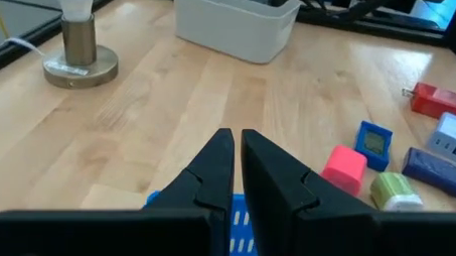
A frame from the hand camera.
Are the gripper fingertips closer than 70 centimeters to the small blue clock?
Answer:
yep
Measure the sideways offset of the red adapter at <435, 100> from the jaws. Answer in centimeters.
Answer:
right: 30.2 centimeters
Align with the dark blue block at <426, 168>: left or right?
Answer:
right
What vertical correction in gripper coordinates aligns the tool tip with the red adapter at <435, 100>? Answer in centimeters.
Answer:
down: 11.7 centimeters
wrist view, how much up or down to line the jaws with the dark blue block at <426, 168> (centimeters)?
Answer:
down: 13.9 centimeters
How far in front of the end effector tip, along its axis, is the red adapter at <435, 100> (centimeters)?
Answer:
31.2 centimeters
